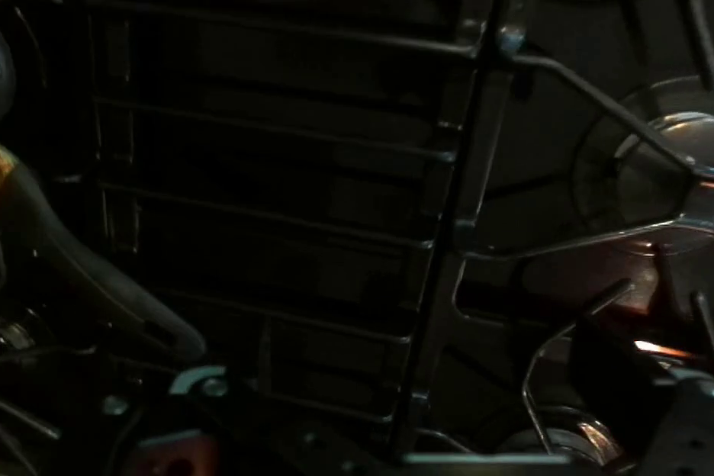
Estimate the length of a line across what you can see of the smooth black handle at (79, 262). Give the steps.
Physical size ~ 13.2 cm
Edge pixels: (1, 187), (179, 358)
Size in pixels = sqrt((179 - 1)**2 + (358 - 187)**2) = 247 px
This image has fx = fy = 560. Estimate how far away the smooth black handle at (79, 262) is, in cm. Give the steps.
Depth = focal length * physical size / size in pixels = 560 * 13.2 / 247 = 29.9 cm
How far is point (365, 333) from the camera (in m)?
0.369
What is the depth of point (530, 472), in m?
0.095
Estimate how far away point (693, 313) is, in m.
0.347
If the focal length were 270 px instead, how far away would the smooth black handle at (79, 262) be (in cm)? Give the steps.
Depth = focal length * physical size / size in pixels = 270 * 13.2 / 247 = 14.4 cm
